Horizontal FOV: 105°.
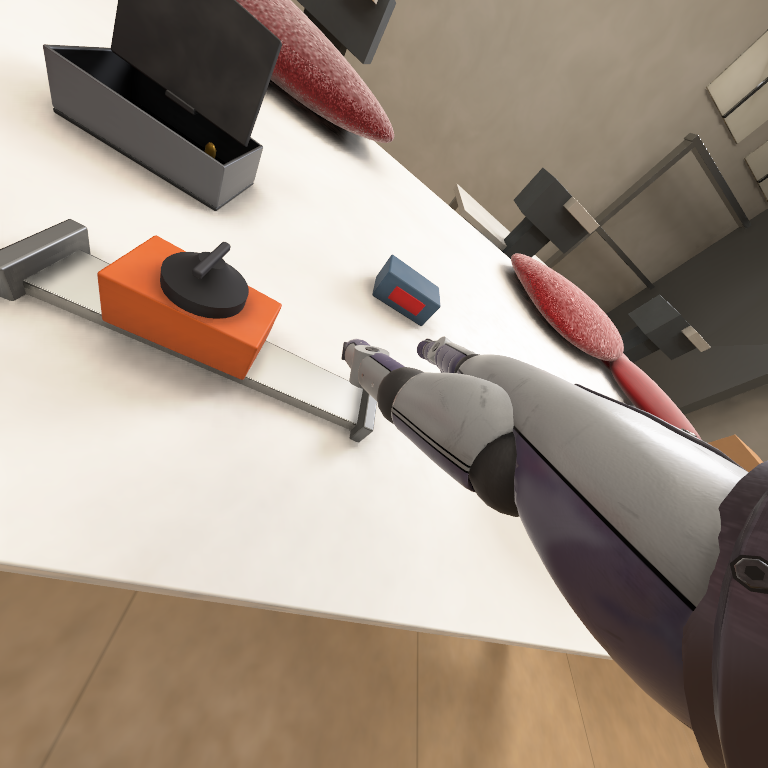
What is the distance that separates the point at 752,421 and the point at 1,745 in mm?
4891

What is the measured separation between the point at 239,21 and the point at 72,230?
299 mm

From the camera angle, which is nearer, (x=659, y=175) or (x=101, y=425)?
(x=101, y=425)

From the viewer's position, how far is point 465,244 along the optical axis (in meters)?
0.97

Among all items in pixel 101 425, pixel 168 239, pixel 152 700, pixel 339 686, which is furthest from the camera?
pixel 339 686

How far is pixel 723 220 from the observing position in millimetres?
3356

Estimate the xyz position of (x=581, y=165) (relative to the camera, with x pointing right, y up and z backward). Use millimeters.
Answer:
(2101, 2324, -3097)

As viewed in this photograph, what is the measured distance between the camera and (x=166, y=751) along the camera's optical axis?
0.63 m

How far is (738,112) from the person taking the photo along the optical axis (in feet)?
8.87

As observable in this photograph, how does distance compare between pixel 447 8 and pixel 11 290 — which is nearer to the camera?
pixel 11 290

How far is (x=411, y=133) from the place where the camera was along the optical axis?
3.02 m

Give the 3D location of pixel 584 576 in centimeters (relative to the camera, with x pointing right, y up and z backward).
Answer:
(3.4, -3.3, -5.0)

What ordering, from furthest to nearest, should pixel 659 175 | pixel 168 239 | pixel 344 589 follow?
pixel 659 175 > pixel 168 239 > pixel 344 589

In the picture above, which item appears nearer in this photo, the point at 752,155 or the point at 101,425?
the point at 101,425

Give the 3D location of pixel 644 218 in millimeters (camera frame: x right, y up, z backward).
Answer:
(3048, 1936, -3406)

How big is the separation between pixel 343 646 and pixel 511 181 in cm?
416.9

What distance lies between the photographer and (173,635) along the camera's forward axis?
2.389ft

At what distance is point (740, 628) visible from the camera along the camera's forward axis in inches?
1.31

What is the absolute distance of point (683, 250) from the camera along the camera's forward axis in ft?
11.89

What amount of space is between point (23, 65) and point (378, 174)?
693mm

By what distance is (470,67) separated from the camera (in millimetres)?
2649

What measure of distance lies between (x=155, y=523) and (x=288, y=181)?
1.787 feet

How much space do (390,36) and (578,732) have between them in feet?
15.57
